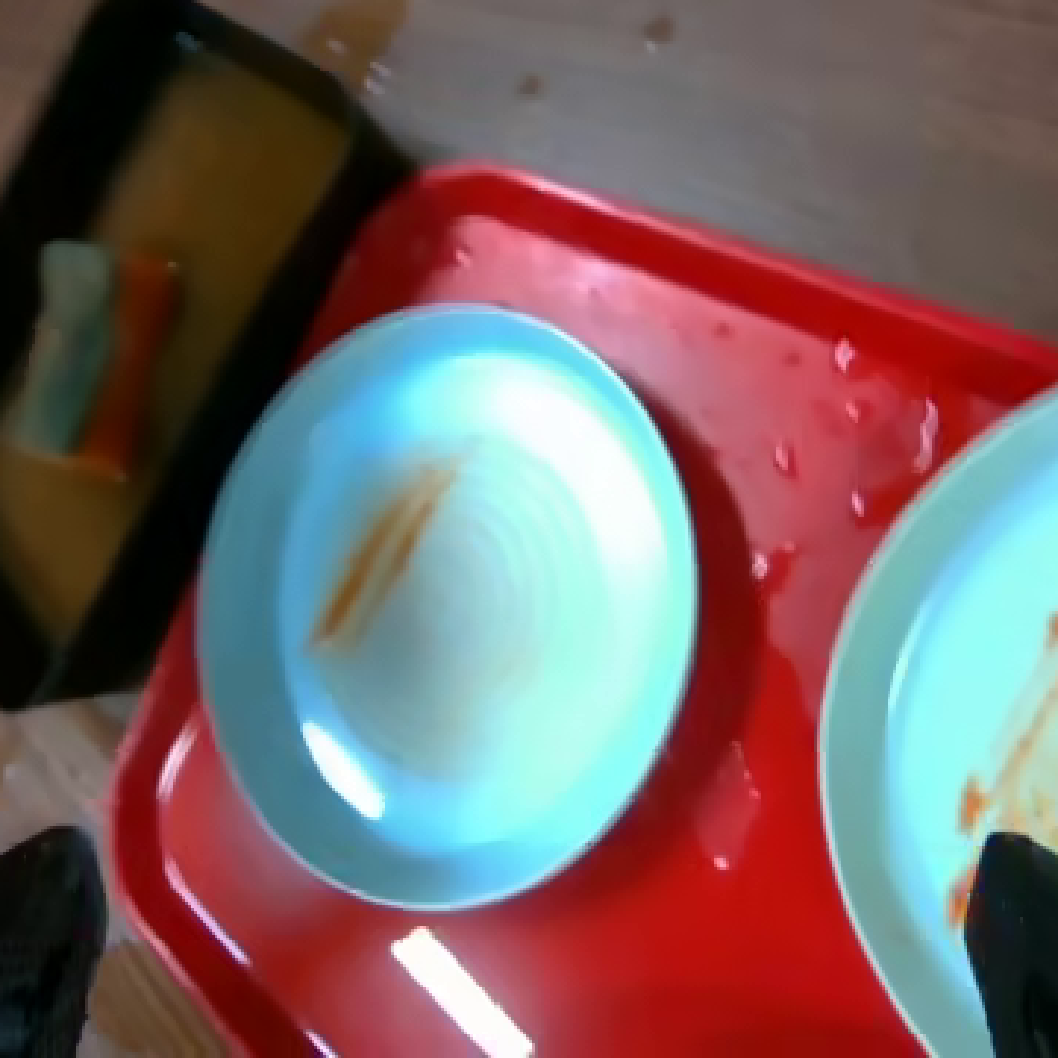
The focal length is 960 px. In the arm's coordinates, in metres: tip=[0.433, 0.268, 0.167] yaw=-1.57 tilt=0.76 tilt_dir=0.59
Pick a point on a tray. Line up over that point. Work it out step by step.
Tray: pixel (780, 856)
Spot straight below the gripper: (832, 777)
Error right in the image: about -0.018 m
Error up in the image: about -0.023 m
Image right, in the arm's axes = (cos(yaw), sin(yaw)) = (cos(-1.57), sin(-1.57)) = (0.001, -1.000)
Image up, in the arm's axes = (-sin(yaw), cos(yaw)) = (1.000, 0.001)
Move = error right * image right + error up * image up = -0.018 * (0.001, -1.000) + (-0.023) * (1.000, 0.001) = (-0.023, 0.018) m
New position = tip + move = (0.433, 0.268) + (-0.023, 0.018) = (0.410, 0.286) m
Length of the move = sqrt((-0.023)^2 + 0.018^2) = 0.029 m
Lined up to begin with (within 0.02 m)? 0.029 >= 0.02, so no
